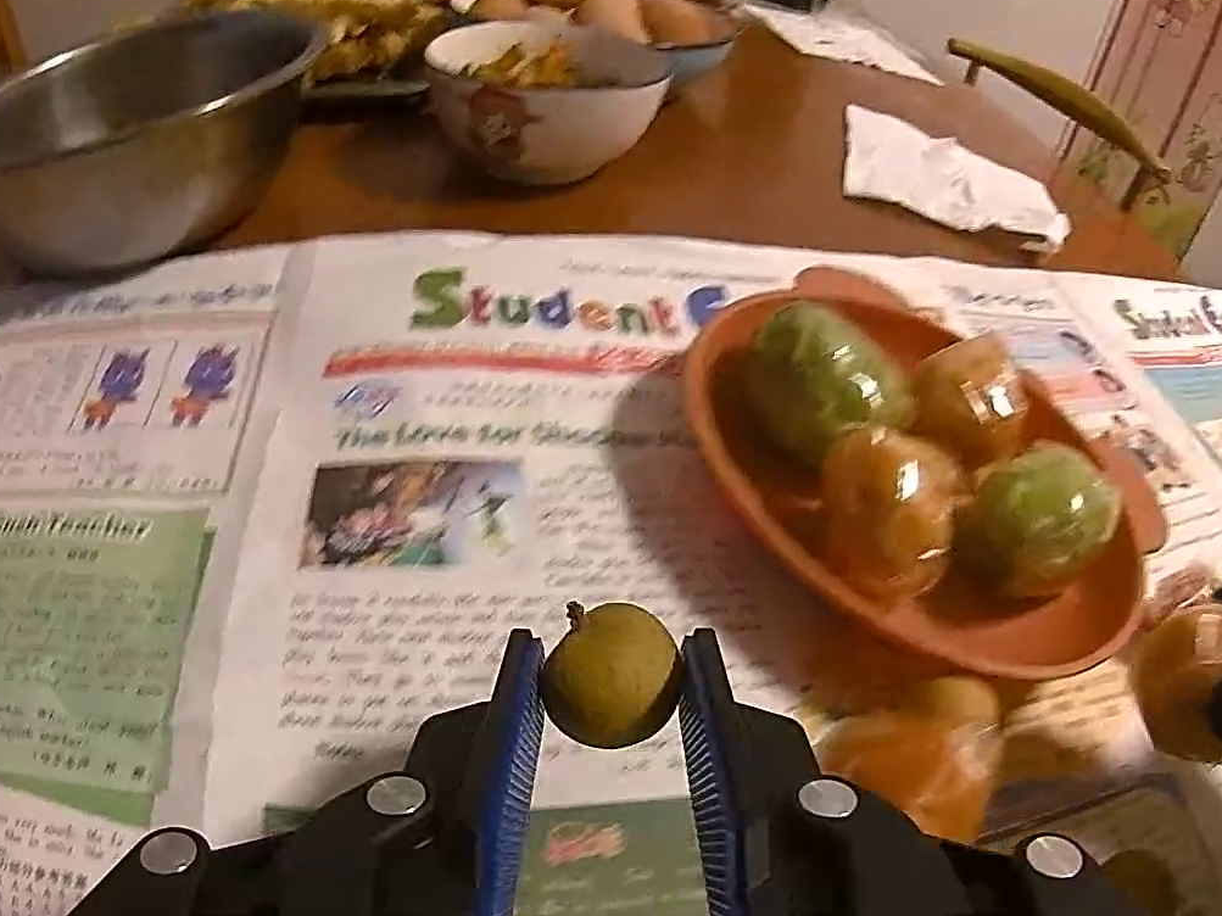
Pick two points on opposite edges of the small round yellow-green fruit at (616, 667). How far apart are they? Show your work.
Physical size ~ 2.4 cm
Edge pixels: (585, 746), (641, 608)
Size in pixels = sqrt((641 - 585)**2 + (746 - 608)**2) = 149 px
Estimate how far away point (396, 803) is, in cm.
7.7
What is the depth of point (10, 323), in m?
0.222
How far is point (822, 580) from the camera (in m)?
0.166
